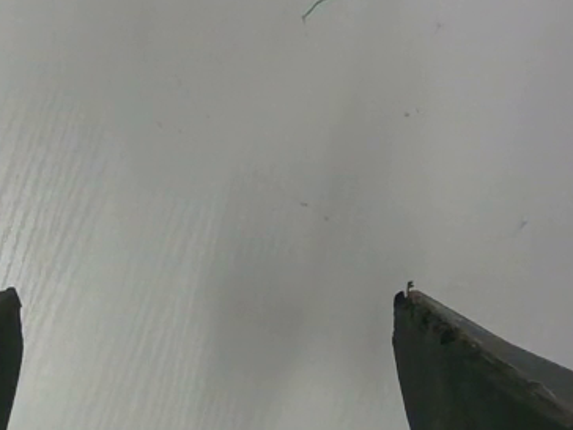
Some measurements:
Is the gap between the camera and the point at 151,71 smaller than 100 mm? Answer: no
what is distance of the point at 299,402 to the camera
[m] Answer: 0.243 m
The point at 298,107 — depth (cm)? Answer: 24.4 cm
